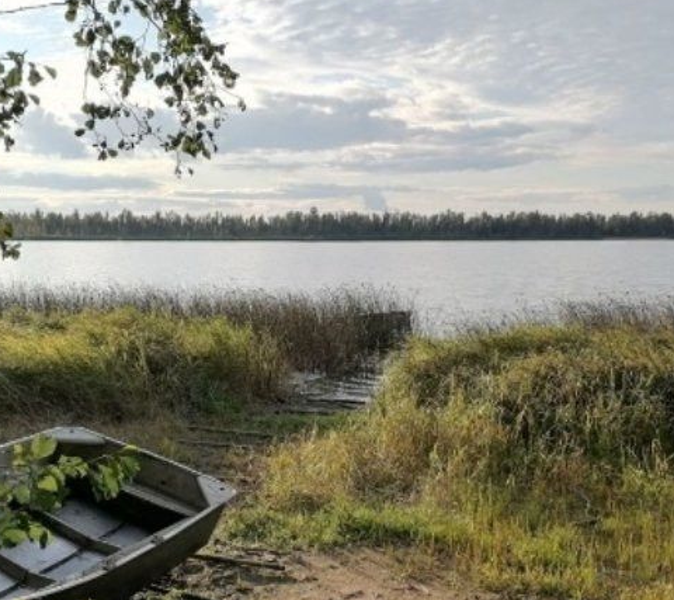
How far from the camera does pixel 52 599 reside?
4.37 m

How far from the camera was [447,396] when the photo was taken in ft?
33.9

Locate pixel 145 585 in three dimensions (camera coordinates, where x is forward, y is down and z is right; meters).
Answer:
(5.15, 1.59, -1.07)

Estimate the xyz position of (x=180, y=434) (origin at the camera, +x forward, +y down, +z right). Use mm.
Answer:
(10689, 1566, -1813)

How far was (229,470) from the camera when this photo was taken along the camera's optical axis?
30.3ft

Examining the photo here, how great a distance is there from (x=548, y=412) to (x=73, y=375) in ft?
19.6

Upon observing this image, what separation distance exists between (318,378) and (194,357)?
4.23m

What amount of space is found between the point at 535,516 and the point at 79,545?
344 centimetres

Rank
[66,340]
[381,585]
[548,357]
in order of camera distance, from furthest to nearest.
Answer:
[66,340], [548,357], [381,585]

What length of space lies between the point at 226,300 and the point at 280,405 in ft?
23.3

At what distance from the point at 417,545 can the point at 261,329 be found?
1084 cm

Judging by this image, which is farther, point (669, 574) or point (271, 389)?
point (271, 389)

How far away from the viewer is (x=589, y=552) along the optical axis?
628 cm

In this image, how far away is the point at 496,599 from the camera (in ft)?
18.8

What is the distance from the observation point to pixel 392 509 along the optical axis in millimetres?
7339

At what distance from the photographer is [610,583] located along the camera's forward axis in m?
5.86

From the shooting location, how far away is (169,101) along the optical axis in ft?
10.1

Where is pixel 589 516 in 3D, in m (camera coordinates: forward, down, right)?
(7.21, 1.73, 2.01)

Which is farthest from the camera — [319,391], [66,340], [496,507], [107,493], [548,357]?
[319,391]

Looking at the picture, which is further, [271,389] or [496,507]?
[271,389]

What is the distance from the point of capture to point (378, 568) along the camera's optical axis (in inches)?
248

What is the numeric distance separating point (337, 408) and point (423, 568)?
23.7ft
